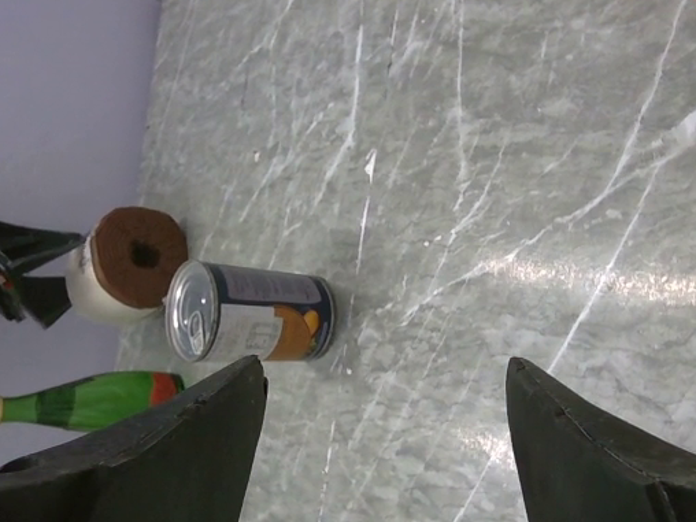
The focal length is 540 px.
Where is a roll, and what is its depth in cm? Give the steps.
Pixel: (122, 270)
Endpoints: (93, 320), (154, 210)
Apparent span = sqrt((154 - 93)**2 + (320 - 210)**2) = 126 px
Actual span ~ 14.4 cm
Distance from the camera = focal length * actual span / apparent span = 540 * 14.4 / 126 = 61.7 cm
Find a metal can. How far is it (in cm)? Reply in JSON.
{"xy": [229, 313], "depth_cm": 36.9}
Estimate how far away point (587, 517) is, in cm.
8.2
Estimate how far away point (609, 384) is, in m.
0.283
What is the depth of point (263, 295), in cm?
39.1
